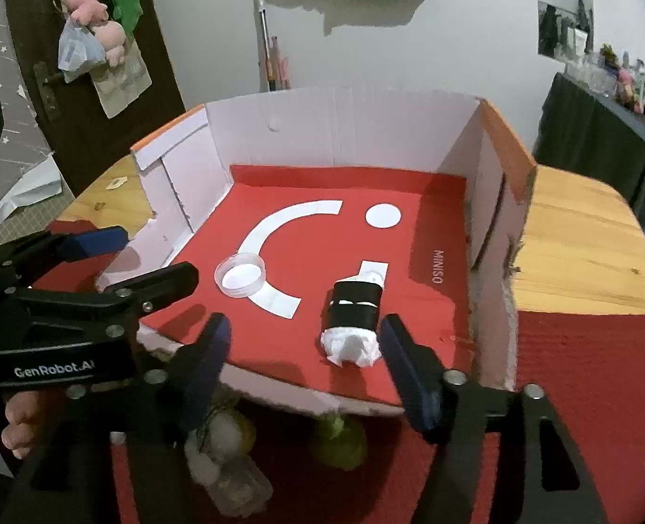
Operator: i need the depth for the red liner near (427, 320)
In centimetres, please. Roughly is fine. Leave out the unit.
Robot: 18
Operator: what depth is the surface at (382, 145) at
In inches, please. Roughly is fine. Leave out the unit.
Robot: 10
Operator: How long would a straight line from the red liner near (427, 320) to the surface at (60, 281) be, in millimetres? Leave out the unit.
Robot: 414
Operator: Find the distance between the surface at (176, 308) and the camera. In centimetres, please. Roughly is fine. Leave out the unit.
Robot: 21
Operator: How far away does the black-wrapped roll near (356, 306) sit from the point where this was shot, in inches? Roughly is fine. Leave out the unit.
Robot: 7
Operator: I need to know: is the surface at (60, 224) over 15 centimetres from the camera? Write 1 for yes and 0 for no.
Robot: 1
